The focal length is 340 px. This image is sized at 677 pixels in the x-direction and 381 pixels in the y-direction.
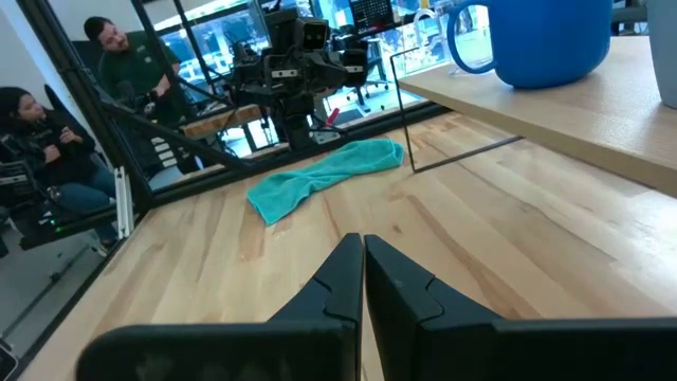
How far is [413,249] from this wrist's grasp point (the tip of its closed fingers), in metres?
0.284

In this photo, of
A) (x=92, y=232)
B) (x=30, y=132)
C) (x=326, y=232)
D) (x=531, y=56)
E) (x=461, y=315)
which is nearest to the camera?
(x=461, y=315)

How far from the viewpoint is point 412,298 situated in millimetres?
67

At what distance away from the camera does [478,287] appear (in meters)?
0.305

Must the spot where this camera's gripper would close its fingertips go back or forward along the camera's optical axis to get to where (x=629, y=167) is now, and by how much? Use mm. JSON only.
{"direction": "forward", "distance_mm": 54}

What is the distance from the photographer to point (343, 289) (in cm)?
6.9

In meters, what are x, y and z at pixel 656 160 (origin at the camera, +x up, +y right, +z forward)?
(0.013, 0.142, 0.152)

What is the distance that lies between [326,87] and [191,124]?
4.391 feet

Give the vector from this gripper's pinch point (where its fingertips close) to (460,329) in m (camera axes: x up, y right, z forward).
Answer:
(-0.003, 0.009, -0.056)

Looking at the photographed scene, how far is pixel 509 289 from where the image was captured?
0.967 feet

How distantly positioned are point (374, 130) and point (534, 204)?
422 mm

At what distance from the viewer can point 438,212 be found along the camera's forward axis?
429 millimetres

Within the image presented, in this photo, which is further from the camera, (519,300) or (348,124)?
(348,124)

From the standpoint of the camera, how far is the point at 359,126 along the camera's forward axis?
79.9 centimetres

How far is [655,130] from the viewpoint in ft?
0.571

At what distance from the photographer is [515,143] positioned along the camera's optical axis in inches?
21.18

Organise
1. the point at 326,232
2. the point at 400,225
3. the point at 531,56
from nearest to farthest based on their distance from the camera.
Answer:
the point at 531,56 < the point at 400,225 < the point at 326,232

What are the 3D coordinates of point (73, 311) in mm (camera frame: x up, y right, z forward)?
(-164, -352, 457)

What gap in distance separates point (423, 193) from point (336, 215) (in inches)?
4.92

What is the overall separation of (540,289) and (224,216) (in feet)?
1.595

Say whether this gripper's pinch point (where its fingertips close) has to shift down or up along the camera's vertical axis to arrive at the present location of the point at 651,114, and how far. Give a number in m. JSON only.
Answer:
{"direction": "up", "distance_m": 0.060}

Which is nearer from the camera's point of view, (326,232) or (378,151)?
(326,232)

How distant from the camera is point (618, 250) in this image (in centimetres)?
29.8

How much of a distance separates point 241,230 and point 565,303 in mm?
422

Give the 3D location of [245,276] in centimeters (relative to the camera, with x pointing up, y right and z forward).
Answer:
(-10.6, -11.0, 42.0)

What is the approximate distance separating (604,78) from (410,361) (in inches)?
11.50

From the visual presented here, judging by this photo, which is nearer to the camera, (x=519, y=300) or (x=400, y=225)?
(x=519, y=300)
